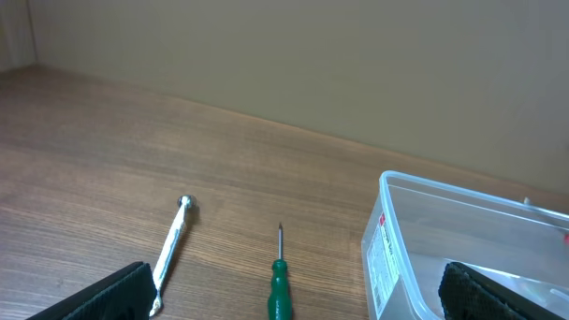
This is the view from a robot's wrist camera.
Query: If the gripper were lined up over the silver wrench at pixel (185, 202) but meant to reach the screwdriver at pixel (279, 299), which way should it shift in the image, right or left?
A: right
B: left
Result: A: right
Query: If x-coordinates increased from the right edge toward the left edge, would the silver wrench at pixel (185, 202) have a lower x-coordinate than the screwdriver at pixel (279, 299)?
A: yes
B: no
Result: B: no
